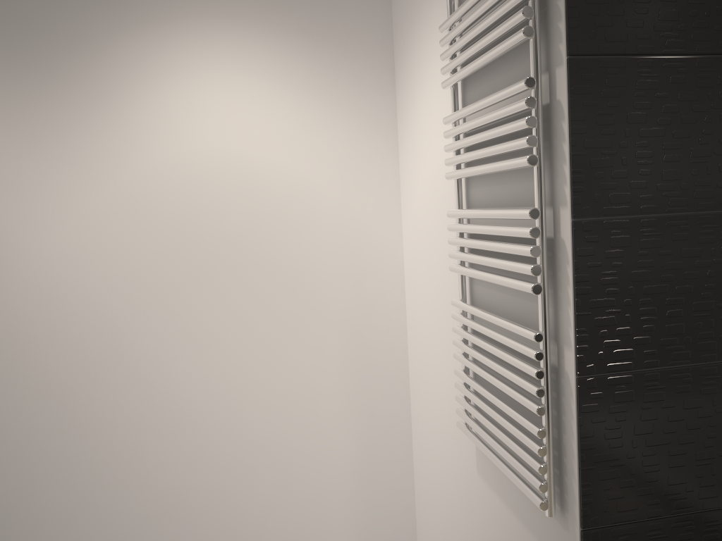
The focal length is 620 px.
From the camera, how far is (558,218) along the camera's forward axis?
1.13 metres

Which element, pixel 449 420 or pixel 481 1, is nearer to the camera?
pixel 481 1

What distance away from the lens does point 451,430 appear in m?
1.84

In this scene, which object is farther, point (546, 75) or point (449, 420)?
point (449, 420)

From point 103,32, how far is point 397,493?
6.24ft

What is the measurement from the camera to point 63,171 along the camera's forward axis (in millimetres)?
2038

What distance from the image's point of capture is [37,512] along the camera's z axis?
6.84 ft

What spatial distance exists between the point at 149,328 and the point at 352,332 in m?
0.70

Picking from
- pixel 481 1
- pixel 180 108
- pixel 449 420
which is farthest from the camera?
pixel 180 108

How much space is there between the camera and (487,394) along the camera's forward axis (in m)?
1.40

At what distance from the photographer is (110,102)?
6.74ft

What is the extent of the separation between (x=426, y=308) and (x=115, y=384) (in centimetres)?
108

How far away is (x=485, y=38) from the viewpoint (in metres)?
1.28

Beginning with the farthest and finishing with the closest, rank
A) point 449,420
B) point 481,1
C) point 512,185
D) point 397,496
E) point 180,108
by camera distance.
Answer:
1. point 397,496
2. point 180,108
3. point 449,420
4. point 481,1
5. point 512,185

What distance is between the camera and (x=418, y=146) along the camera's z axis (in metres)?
1.99

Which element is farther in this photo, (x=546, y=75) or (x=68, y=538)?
(x=68, y=538)

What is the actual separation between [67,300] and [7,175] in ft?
1.45

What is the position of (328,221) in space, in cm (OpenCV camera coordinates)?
(-12, -10, 221)

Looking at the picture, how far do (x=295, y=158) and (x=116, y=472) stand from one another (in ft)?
4.05

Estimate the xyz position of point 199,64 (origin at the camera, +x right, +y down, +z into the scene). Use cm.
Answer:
(-54, -62, 210)

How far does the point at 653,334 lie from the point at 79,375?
177 centimetres

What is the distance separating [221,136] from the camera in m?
2.12

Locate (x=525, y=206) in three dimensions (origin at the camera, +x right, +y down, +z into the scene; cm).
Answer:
(33, -9, 126)
